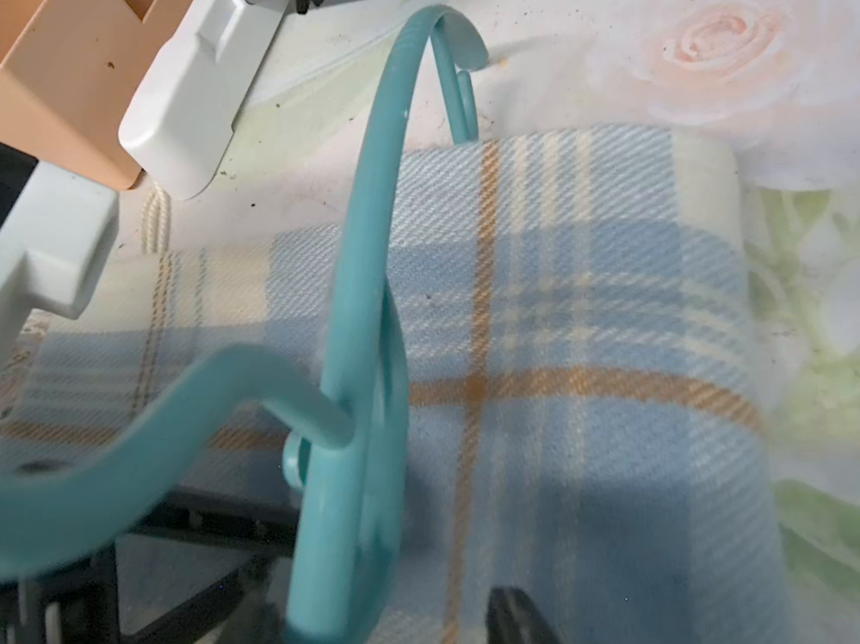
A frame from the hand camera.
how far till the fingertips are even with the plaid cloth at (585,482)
0.05 meters
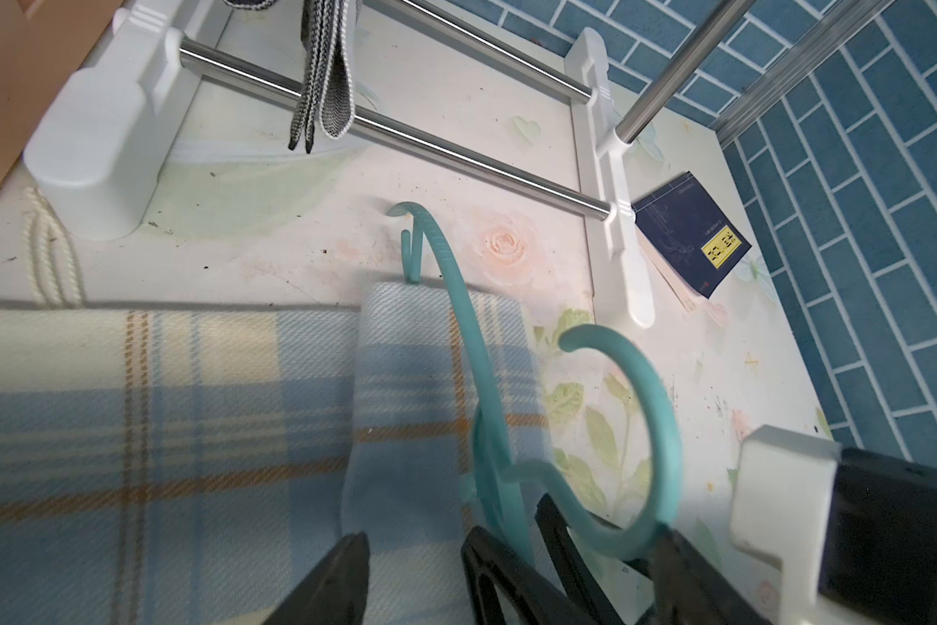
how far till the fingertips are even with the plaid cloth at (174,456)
0.07 meters
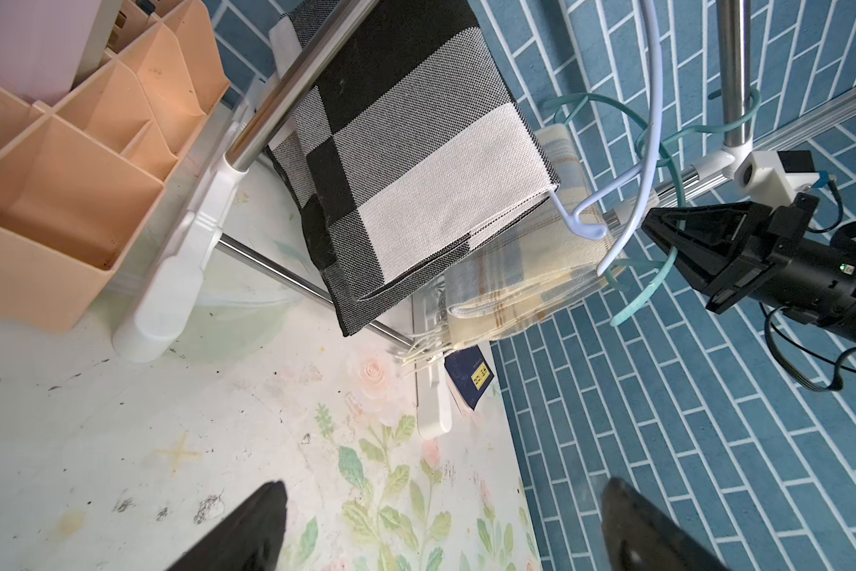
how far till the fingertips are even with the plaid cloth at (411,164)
0.24 meters
